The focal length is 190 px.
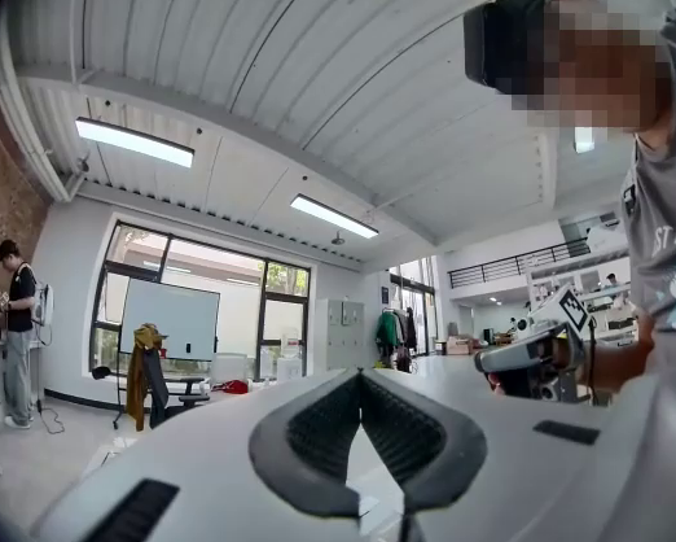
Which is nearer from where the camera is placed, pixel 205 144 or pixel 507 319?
pixel 205 144

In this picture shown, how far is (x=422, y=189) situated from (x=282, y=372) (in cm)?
303.6

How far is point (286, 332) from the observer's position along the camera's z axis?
110.51 inches

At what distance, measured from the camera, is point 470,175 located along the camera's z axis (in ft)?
5.816

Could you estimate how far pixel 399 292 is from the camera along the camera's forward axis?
5267 millimetres

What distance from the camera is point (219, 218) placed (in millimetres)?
2746

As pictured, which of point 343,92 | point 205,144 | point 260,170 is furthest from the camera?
point 260,170

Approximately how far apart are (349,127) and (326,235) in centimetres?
197.4

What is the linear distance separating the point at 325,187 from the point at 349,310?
217.8 cm

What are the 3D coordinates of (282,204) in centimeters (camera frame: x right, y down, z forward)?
(-72.8, -87.5, 247.5)

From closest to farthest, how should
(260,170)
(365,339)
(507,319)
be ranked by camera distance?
(260,170) → (365,339) → (507,319)

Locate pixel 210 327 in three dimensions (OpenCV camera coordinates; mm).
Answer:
(-1596, 691, 2180)

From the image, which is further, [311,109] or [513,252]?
[513,252]

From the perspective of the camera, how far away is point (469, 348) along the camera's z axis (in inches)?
193.61

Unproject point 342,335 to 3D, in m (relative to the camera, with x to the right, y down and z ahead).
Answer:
(0.071, 1.111, 3.284)

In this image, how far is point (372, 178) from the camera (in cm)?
199.7

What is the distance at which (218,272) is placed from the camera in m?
2.938

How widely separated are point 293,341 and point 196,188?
245.5 cm

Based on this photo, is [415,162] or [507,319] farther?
[507,319]

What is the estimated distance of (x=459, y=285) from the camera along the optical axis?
5.234 metres

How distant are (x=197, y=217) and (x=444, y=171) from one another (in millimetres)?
3283

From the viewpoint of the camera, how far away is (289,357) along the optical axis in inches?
107.26

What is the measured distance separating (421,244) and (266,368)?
3.489 metres
